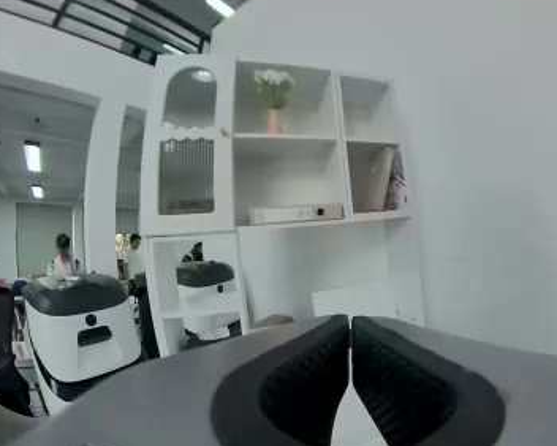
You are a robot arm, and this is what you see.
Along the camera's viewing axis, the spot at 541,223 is 58 centimetres out.
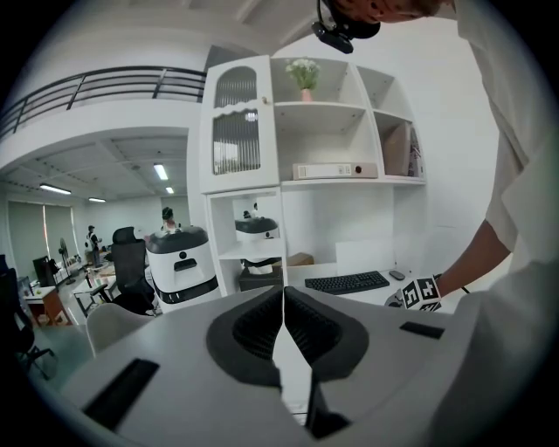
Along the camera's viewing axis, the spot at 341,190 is 99 centimetres out.
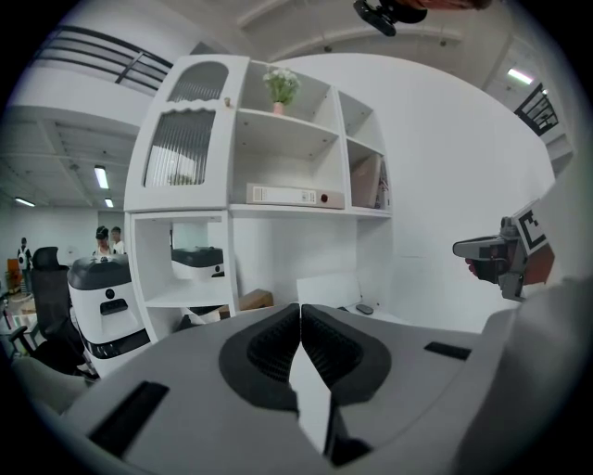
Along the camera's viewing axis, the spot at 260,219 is 121 centimetres out.
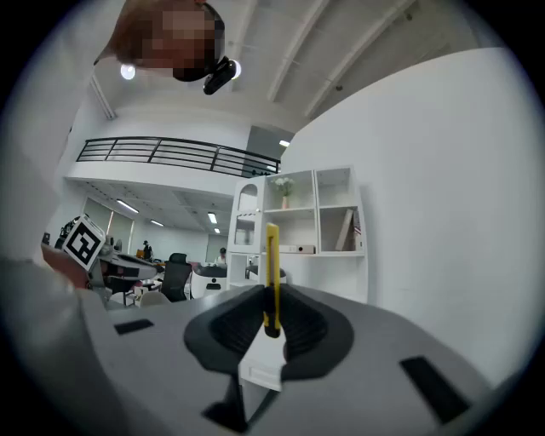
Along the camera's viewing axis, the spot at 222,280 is 136 centimetres out.
